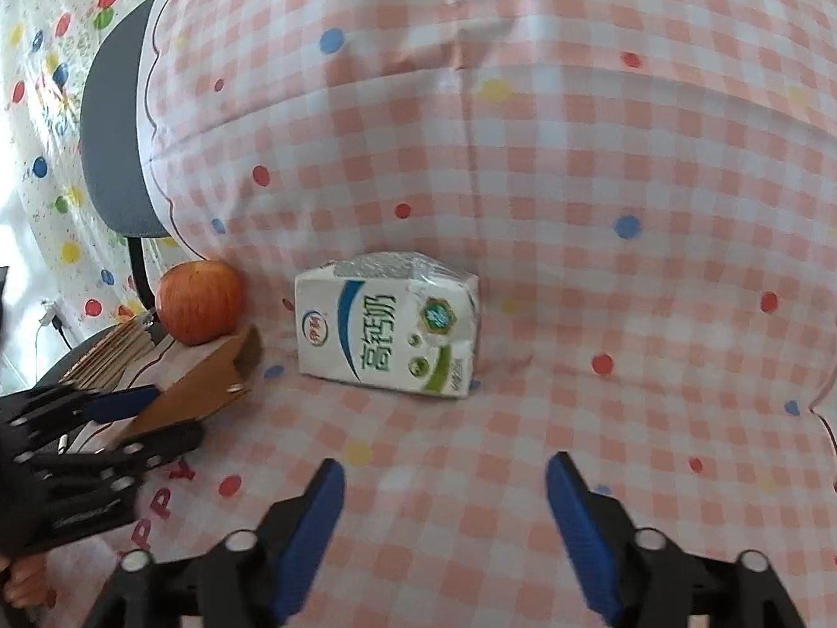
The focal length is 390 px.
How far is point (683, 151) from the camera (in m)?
0.15
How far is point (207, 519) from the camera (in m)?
0.16
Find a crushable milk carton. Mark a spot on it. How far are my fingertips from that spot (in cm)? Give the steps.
Where the fingertips would meet: pixel (446, 476), depth ~ 12.9 cm
Crushable milk carton: pixel (380, 318), depth ~ 22.0 cm
Ahead = object depth - fingertip depth = 22.0 - 12.9 = 9.1 cm
Right of the fingertips ~ -3.8 cm
Down from the fingertips ~ -6.6 cm
Total distance = sqrt(ahead**2 + right**2 + down**2) = sqrt(9.1**2 + (-3.8)**2 + (-6.6)**2) = 11.9 cm
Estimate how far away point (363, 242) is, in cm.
22.4
